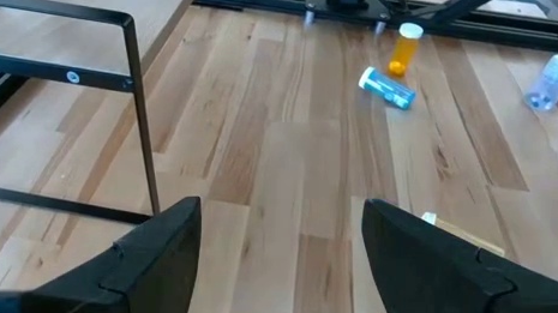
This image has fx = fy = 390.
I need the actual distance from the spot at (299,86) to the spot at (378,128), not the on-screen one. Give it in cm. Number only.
10.6

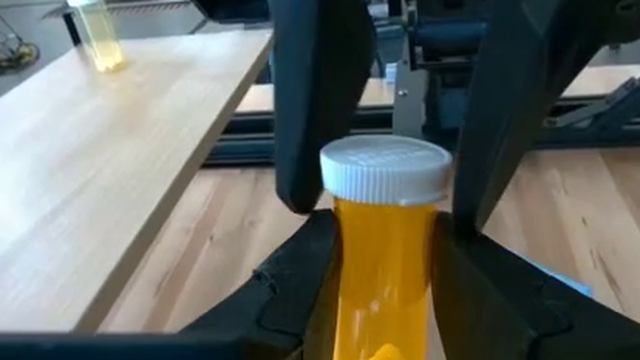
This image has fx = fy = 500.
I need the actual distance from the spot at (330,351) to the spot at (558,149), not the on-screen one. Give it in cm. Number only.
45.9

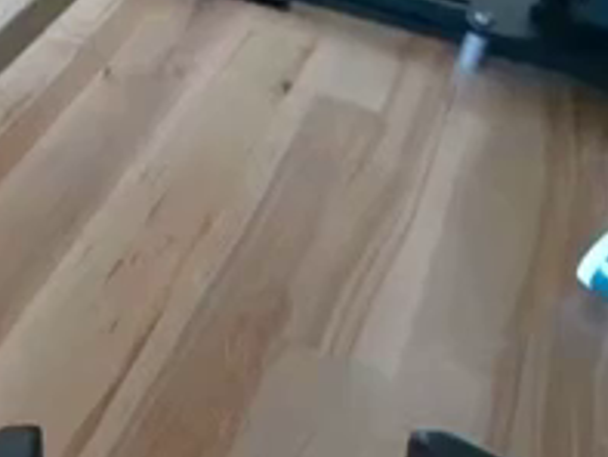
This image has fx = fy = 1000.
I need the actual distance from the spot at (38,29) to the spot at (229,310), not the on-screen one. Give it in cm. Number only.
15.9

